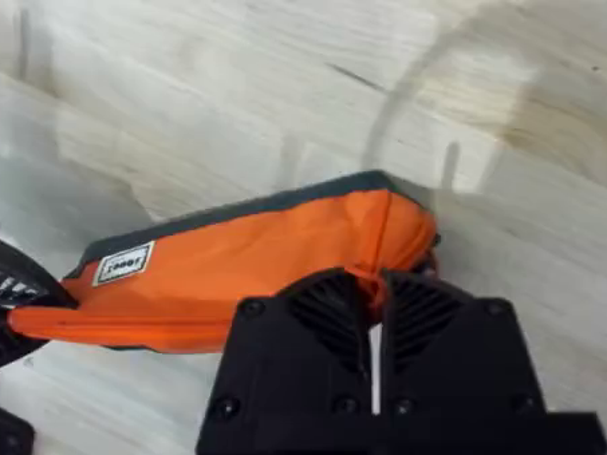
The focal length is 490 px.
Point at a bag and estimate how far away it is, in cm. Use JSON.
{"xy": [247, 261], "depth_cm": 25.2}
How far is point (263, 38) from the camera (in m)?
0.282
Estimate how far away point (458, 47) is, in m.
0.261
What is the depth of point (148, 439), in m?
0.400
